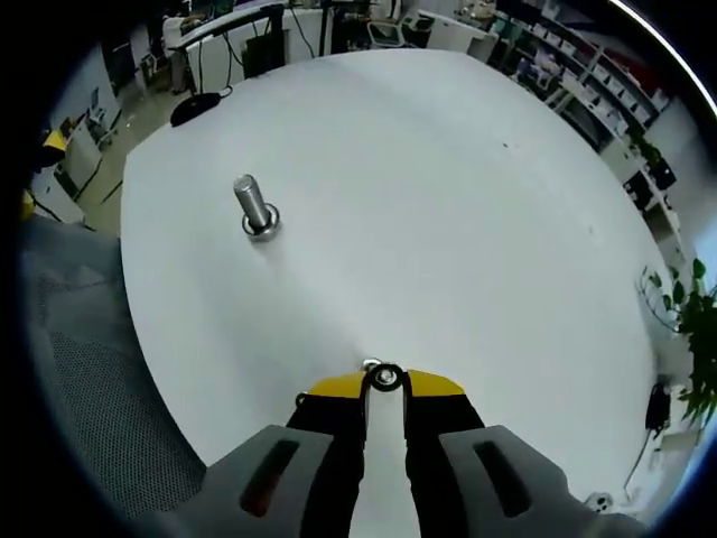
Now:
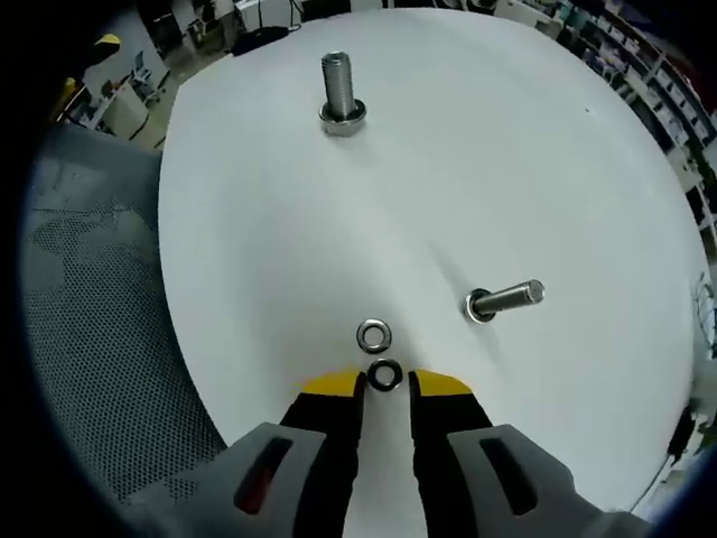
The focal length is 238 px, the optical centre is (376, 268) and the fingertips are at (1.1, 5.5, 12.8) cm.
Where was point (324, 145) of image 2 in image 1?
[250, 250]
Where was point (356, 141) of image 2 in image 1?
[276, 243]
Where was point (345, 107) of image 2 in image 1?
[261, 218]
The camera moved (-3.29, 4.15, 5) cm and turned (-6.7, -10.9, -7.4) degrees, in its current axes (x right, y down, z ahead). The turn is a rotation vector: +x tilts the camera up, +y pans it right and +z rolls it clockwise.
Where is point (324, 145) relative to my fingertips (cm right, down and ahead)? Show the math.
Match in image 1: (250, 250)
Lens distortion: too large to triangulate
Depth by eye ~ 16.1 cm
Right of the camera ~ -4.0 cm
Down from the camera ~ -9.4 cm
From the fingertips = (right, down, depth) - fingertips = (-4.0, -9.4, 16.1) - (1.1, 5.5, 12.8) = (-5.1, -14.9, 3.3) cm
If I closed now, would that point be between the fingertips? no
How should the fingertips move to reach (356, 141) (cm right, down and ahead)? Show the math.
Match in image 1: (276, 243)
Lens distortion: too large to triangulate
Depth by eye ~ 16.1 cm
Right of the camera ~ -1.5 cm
Down from the camera ~ -9.5 cm
From the fingertips = (right, down, depth) - fingertips = (-1.5, -9.5, 16.1) - (1.1, 5.5, 12.8) = (-2.6, -15.0, 3.3) cm
If I closed now, would that point be between the fingertips? no
